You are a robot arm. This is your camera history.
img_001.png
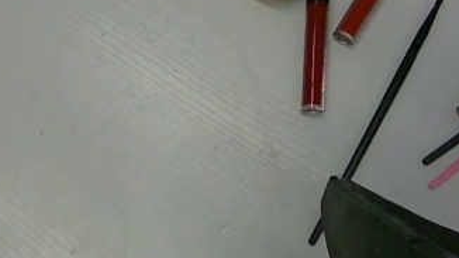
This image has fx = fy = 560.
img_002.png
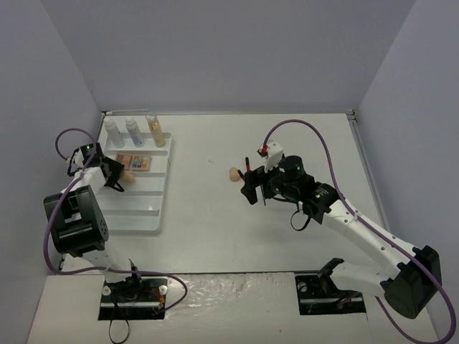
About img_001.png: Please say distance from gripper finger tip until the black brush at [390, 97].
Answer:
8.6 inches
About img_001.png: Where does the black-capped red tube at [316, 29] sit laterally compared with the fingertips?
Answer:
right 3.7 inches
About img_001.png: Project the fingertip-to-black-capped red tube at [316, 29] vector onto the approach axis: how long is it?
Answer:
6.6 inches
